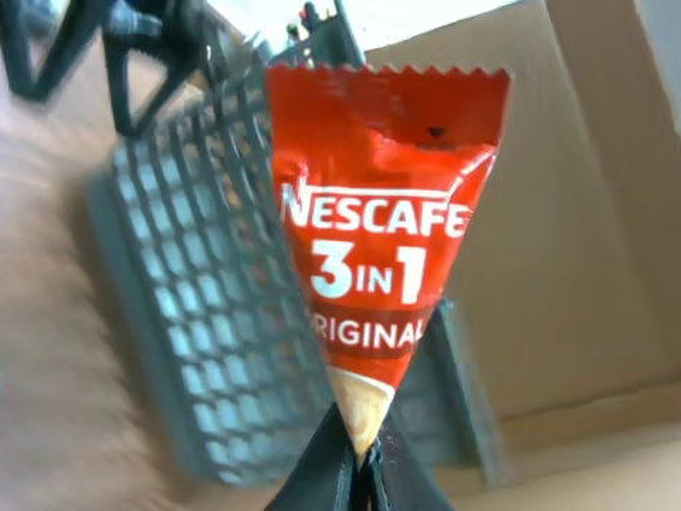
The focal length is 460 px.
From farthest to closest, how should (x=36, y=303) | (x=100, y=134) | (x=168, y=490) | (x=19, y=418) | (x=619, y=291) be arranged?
(x=619, y=291) > (x=100, y=134) > (x=168, y=490) > (x=36, y=303) > (x=19, y=418)

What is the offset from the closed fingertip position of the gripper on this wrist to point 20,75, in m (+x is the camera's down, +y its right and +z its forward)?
(-0.117, -0.151, 0.121)

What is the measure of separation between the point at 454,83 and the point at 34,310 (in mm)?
368

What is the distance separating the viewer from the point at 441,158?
69 millimetres

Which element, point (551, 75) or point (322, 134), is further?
point (551, 75)

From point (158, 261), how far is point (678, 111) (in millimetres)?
839

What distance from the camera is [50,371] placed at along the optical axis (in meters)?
0.338

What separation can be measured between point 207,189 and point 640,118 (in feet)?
2.423

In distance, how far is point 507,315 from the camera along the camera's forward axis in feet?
2.506

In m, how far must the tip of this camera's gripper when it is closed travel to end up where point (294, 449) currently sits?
0.335

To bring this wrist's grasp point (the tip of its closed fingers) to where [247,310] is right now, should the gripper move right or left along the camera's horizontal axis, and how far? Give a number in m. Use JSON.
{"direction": "left", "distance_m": 0.080}

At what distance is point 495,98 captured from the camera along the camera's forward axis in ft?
0.223

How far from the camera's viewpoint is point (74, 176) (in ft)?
1.386

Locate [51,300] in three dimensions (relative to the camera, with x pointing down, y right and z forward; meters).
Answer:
(0.034, -0.219, 0.358)

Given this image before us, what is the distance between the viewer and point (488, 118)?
68 millimetres

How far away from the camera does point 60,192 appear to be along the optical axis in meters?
0.400

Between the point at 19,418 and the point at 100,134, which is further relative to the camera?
the point at 100,134

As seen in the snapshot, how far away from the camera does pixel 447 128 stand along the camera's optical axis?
6.9 centimetres

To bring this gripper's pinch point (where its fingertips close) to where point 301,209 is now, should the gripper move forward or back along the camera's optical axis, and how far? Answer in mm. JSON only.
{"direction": "back", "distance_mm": 23}

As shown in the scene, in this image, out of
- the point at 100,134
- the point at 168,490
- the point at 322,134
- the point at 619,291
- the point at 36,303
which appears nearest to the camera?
the point at 322,134

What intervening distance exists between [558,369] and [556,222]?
0.814 feet

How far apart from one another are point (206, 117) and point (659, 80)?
0.770 m

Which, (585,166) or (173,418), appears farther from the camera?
(585,166)

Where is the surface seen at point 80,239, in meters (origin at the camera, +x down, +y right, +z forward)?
(-0.014, -0.223, 0.405)

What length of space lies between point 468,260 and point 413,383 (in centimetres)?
45.9

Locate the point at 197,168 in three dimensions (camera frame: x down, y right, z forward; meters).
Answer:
(-0.071, -0.115, 0.380)

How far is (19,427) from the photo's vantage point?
30.3 cm
